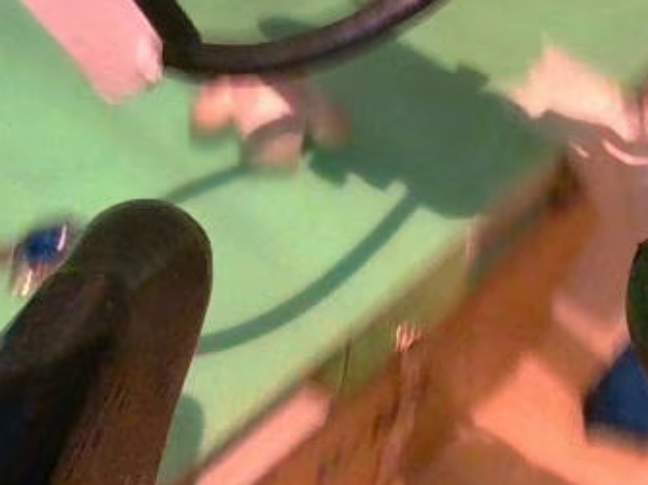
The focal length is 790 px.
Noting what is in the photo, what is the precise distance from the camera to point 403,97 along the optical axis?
0.27 meters

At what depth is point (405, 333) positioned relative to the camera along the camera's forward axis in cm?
25.7

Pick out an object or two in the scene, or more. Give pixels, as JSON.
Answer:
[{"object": "black cable", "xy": [372, 14]}]

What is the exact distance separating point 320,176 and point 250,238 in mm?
31

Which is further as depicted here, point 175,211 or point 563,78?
point 563,78

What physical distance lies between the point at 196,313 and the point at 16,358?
3.4 centimetres

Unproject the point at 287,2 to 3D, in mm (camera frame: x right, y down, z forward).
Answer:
(-14, -94, 301)

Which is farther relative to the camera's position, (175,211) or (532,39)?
(532,39)

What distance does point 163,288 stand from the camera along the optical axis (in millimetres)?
86

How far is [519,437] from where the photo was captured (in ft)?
2.93

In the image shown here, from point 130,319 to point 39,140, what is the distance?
8.08 inches

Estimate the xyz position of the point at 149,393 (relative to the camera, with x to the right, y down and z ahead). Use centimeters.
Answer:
(-1.8, 1.5, 8.3)

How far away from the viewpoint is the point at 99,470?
7.0 centimetres

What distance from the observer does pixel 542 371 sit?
0.92 m

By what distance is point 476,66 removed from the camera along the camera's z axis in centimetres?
28.1

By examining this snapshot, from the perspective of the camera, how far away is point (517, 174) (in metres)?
0.25

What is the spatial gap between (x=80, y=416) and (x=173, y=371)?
0.03m

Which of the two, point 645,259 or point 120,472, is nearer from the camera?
point 120,472
